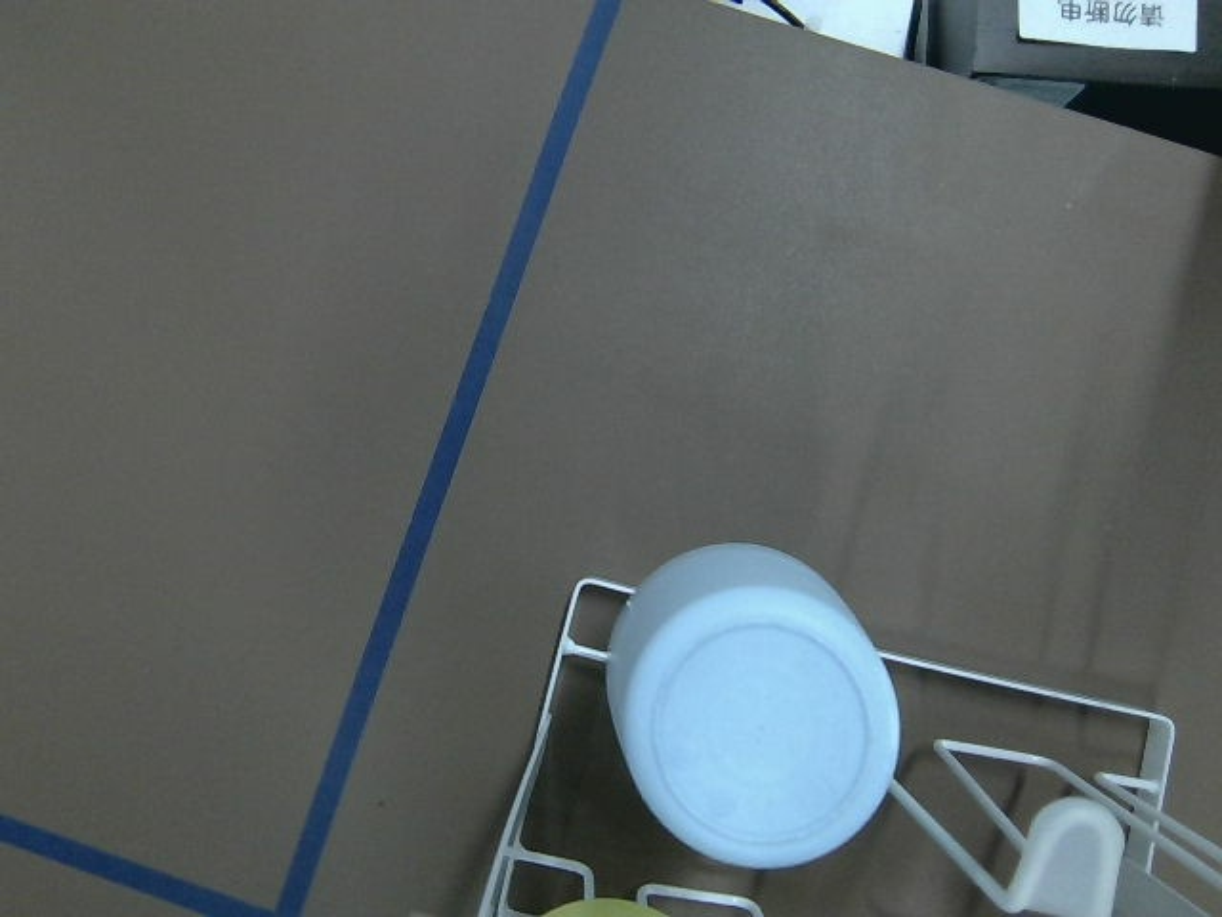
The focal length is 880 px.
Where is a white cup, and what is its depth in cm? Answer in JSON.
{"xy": [749, 686], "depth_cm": 18.4}
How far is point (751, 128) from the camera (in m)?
0.36
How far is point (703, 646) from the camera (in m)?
0.18
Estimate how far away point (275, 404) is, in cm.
35.1
